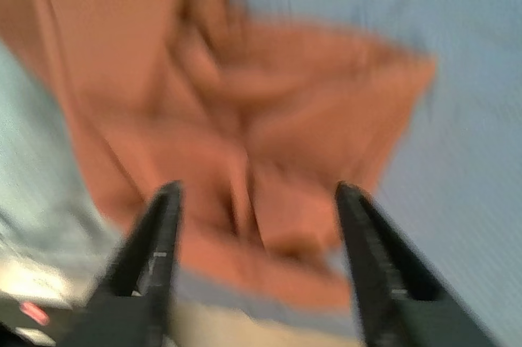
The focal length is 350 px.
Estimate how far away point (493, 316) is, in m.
0.271
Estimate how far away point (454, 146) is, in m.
0.264
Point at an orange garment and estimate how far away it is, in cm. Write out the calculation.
Location: (219, 99)
Endpoints: (20, 60), (373, 188)
Apparent size = sqrt((373 - 20)**2 + (188 - 60)**2) = 375 px
Actual size ~ 30.2 cm
Distance = focal length * actual size / apparent size = 350 * 30.2 / 375 = 28.2 cm
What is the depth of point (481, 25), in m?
0.261
